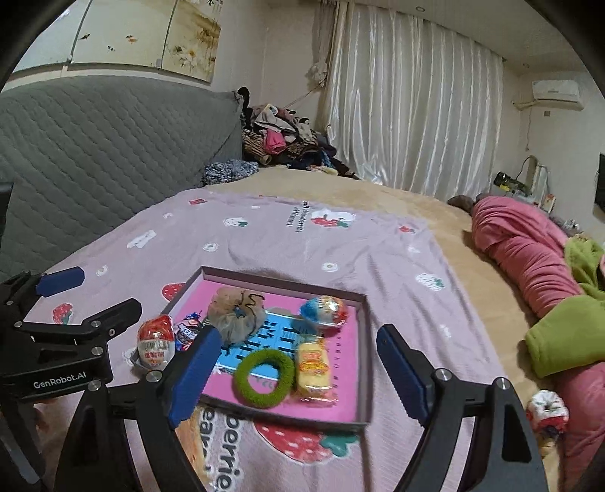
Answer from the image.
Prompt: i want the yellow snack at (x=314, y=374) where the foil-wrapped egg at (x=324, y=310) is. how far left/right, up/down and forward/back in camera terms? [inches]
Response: 1 inch right, then 3 inches up, then 3 inches forward

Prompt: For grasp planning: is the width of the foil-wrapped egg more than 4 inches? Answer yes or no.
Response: no

